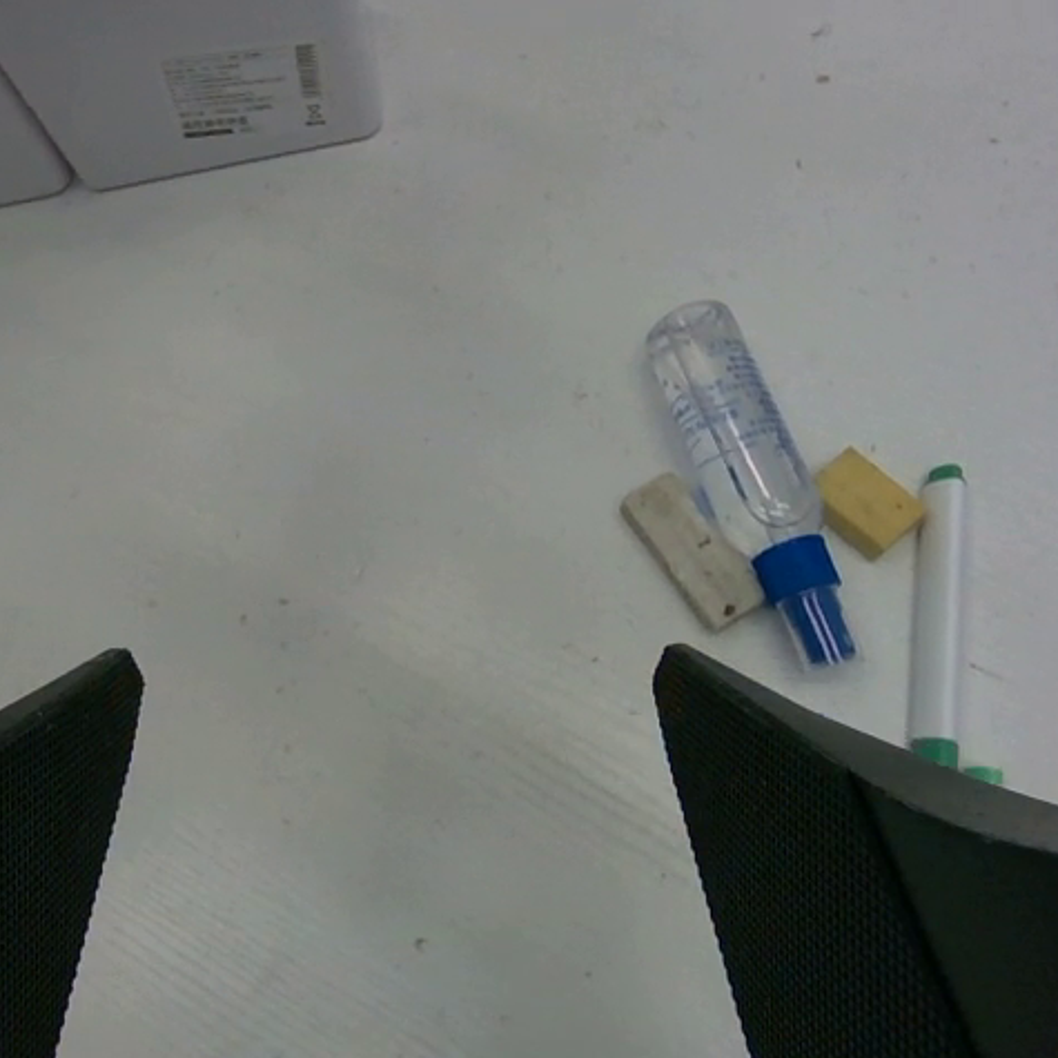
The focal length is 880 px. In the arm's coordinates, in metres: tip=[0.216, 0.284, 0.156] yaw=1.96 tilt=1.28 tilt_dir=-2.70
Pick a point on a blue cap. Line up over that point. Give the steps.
Blue cap: pixel (800, 571)
Where the gripper would land: (483, 779)
Error right in the image ~ 0.102 m
Error up in the image ~ 0.056 m
Image right, in the arm's axes = (cos(yaw), sin(yaw)) = (cos(1.96), sin(1.96)) = (-0.379, 0.925)
Image up, in the arm's axes = (-sin(yaw), cos(yaw)) = (-0.925, -0.379)
Move = error right * image right + error up * image up = 0.102 * (-0.379, 0.925) + 0.056 * (-0.925, -0.379) = (-0.090, 0.073) m
New position = tip + move = (0.216, 0.284) + (-0.090, 0.073) = (0.126, 0.357) m
Distance to move = sqrt((-0.090)**2 + 0.073**2) = 0.116 m
Lined up to begin with (within 0.02 m)? 0.116 >= 0.02, so no
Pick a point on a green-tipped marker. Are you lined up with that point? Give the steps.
Green-tipped marker: pixel (938, 613)
Where the gripper would land: (483, 779)
Error right in the image ~ 0.147 m
Error up in the image ~ 0.047 m
Image right, in the arm's axes = (cos(yaw), sin(yaw)) = (cos(1.96), sin(1.96)) = (-0.379, 0.925)
Image up, in the arm's axes = (-sin(yaw), cos(yaw)) = (-0.925, -0.379)
Move = error right * image right + error up * image up = 0.147 * (-0.379, 0.925) + 0.047 * (-0.925, -0.379) = (-0.099, 0.118) m
New position = tip + move = (0.216, 0.284) + (-0.099, 0.118) = (0.117, 0.402) m
Distance to move = sqrt((-0.099)**2 + 0.118**2) = 0.154 m
Lined up (within 0.02 m)? 0.154 >= 0.02, so no
